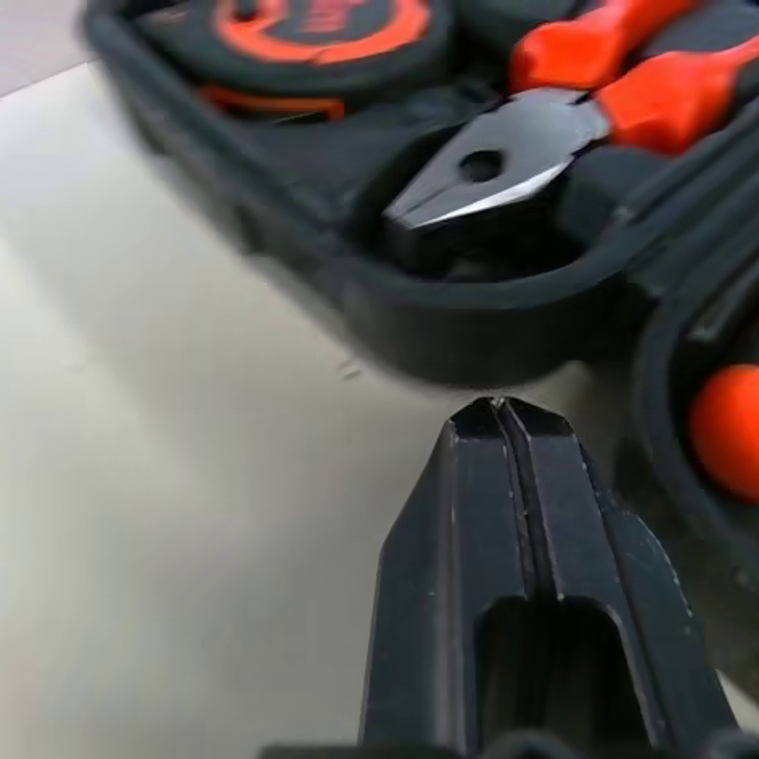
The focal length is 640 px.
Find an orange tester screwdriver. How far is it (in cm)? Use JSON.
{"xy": [327, 57], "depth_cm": 11.6}
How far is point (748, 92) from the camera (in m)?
0.11
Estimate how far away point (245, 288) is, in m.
0.13
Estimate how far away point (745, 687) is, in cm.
8.3
